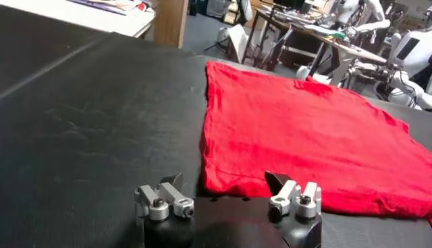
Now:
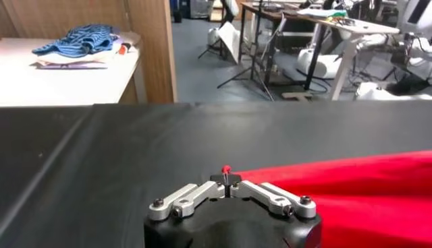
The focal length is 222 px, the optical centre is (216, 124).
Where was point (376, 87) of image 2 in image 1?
hidden
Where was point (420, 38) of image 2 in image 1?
[401, 71]
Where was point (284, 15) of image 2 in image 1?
[291, 26]
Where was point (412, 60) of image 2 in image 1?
[392, 90]
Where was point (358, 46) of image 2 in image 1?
[350, 70]
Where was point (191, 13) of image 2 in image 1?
[207, 10]
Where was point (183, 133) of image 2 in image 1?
[182, 66]
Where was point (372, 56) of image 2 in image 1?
[363, 88]
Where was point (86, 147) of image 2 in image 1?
[103, 53]
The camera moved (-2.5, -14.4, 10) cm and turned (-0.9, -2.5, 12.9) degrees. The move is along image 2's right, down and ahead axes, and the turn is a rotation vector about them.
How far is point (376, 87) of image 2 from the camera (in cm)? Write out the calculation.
In image 1: hidden, so can't triangulate
Depth ≈ 185.3 cm
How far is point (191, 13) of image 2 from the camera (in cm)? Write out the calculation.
In image 1: (207, 10)
Lens distortion: small
Corrected for the turn = (207, 10) rotated by (0.9, 2.5, -12.9) degrees = (191, 10)
Parallax in y = 10 - 13 = -3 px, too small to triangulate
Depth ≈ 566.6 cm
